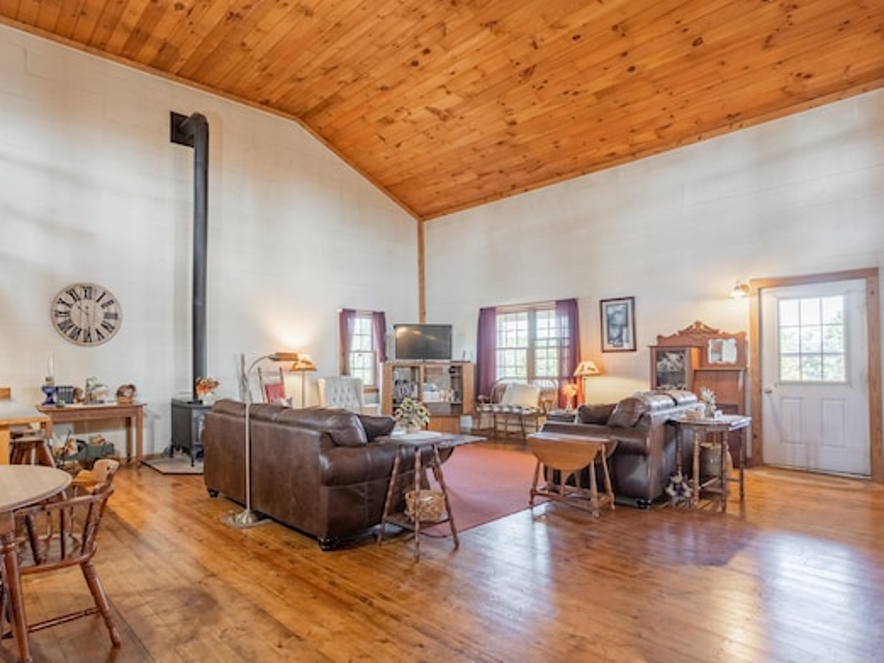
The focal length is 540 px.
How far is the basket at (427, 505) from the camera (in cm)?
375.8
